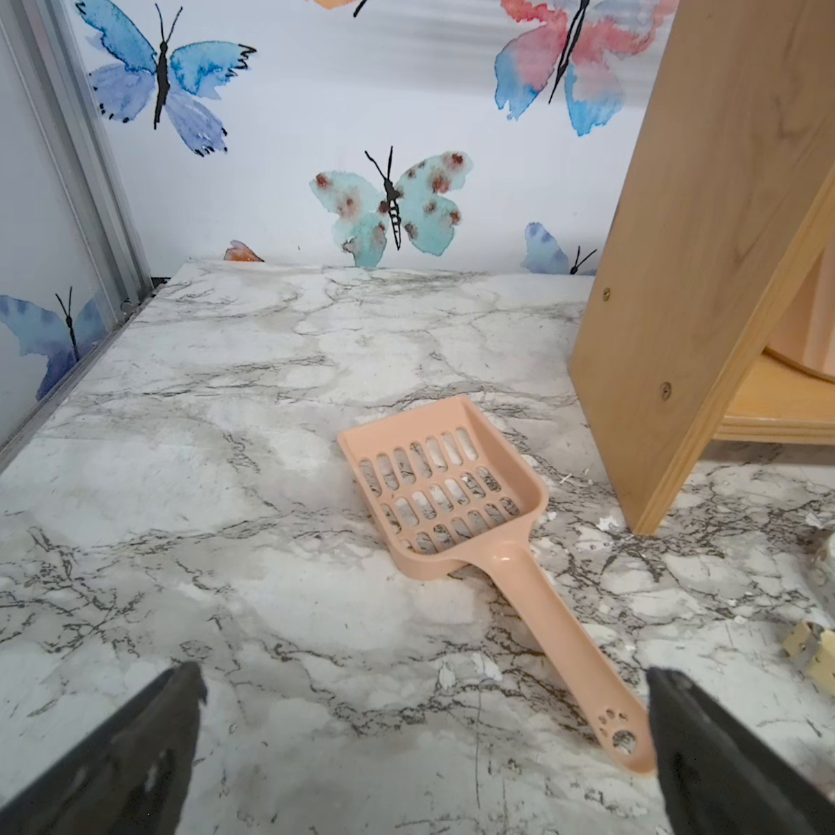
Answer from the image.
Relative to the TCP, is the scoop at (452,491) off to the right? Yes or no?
Yes
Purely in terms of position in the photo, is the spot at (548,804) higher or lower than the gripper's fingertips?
Lower
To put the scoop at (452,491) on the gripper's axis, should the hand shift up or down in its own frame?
Down
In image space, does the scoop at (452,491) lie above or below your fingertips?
Above
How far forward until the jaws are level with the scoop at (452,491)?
15.2 centimeters
